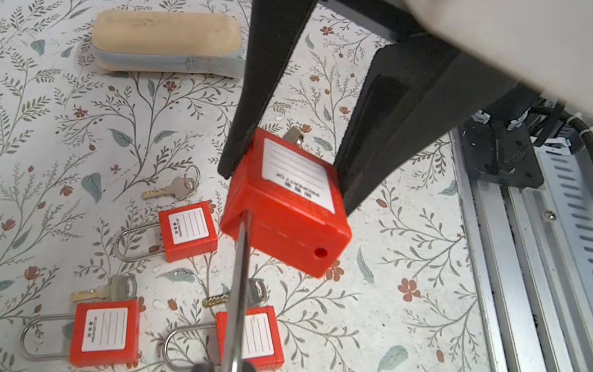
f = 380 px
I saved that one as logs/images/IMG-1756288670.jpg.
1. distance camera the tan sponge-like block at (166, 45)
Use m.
about 0.403 metres
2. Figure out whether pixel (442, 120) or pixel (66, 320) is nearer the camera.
pixel (442, 120)
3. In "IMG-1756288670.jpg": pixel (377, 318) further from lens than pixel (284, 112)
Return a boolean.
false
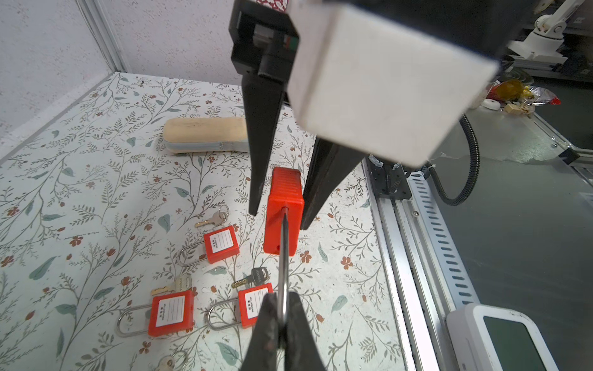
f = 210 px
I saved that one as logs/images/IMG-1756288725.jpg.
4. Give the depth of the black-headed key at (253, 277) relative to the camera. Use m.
about 0.302 metres
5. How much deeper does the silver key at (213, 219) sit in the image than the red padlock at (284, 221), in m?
about 0.240 metres
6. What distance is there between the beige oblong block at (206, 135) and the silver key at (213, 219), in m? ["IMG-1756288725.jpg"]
about 0.167 metres
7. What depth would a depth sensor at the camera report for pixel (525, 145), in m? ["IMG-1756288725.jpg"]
about 0.588 metres
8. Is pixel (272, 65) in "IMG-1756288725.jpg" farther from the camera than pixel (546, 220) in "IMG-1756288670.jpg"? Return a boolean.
false
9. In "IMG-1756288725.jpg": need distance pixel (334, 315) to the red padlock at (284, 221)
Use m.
about 0.238 metres
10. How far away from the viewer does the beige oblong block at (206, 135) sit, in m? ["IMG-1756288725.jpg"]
about 0.415 metres
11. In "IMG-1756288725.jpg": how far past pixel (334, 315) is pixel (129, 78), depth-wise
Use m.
about 0.296 metres
